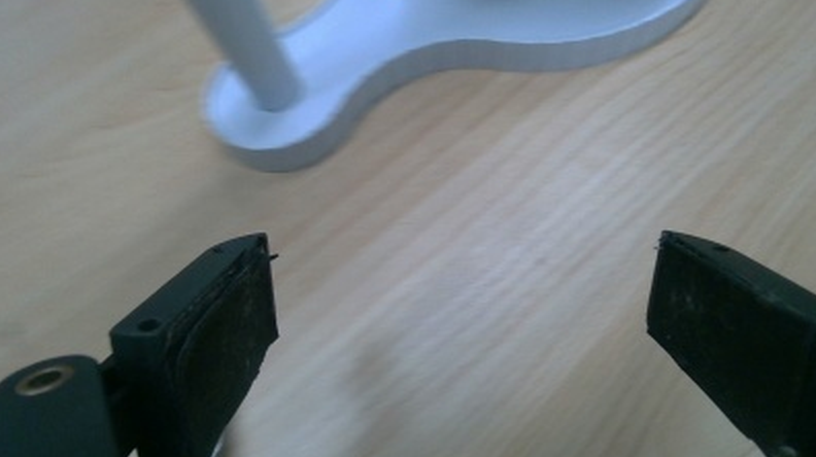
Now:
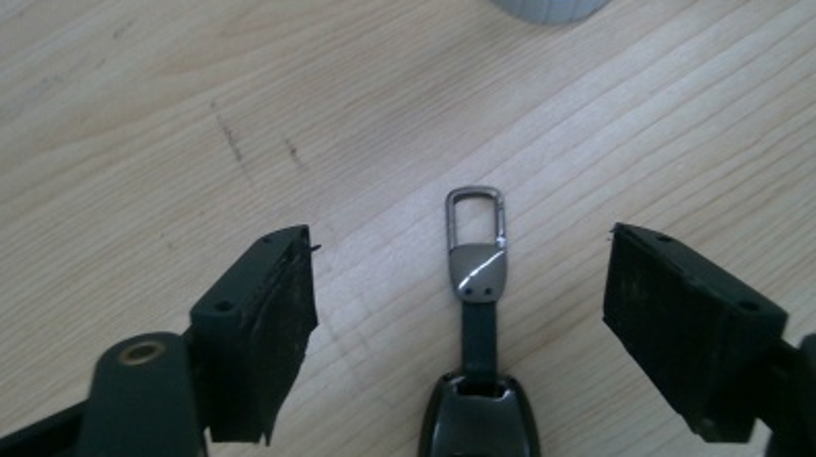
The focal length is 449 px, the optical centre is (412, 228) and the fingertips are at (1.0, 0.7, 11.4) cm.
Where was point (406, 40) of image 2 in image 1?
[148, 203]
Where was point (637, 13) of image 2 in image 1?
[372, 151]
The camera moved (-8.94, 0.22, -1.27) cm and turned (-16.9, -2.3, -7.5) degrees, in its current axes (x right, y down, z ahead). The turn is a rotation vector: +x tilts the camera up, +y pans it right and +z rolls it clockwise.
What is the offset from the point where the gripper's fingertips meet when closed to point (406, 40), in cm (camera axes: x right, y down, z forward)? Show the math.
In image 1: (148, 203)
Lens distortion: small
Corrected for the turn = (148, 203) rotated by (16.9, 2.3, 7.5) degrees = (168, 30)
Disparity in x = 168 - 406 = -238 px
Pixels from centre = 168 - 412 = -244 px
Depth = (focal length · move right - pixels from centre · move ahead) / disparity = (449 · (-8.94) - (-244) · (-1.27)) / (-238) = (-4014.06 - 309.88) / (-238) = -4323.94 / (-238) = 18.2 cm
Right of the camera = (x - centre x) · depth / focal length = (406 - 412) · 18.2 / 449 = -0.2 cm
Down from the camera = (y - centre y) · depth / focal length = (40 - 228) · 18.2 / 449 = -7.6 cm
From the fingertips = (right, down, depth) - fingertips = (-0.2, -7.6, 18.2) - (1.0, 0.7, 11.4) = (-1.2, -8.3, 6.8) cm
Would the fingertips close on that exact spot? no
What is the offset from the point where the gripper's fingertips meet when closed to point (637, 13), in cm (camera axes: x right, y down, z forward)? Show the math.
In image 1: (372, 151)
Lens distortion: small
Corrected for the turn = (372, 151) rotated by (16.9, 2.3, 7.5) degrees = (408, 0)
Disparity in x = 408 - 637 = -229 px
Pixels from centre = 408 - 412 = -4 px
Depth = (focal length · move right - pixels from centre · move ahead) / disparity = (449 · (-8.94) - (-4) · (-1.27)) / (-229) = (-4014.06 - 5.08) / (-229) = -4019.14 / (-229) = 17.6 cm
Right of the camera ≈ 8.9 cm
Down from the camera ≈ -8.6 cm
From the fingertips = (right, down, depth) - fingertips = (8.9, -8.6, 17.6) - (1.0, 0.7, 11.4) = (7.9, -9.3, 6.2) cm
Would the fingertips close on that exact spot? no
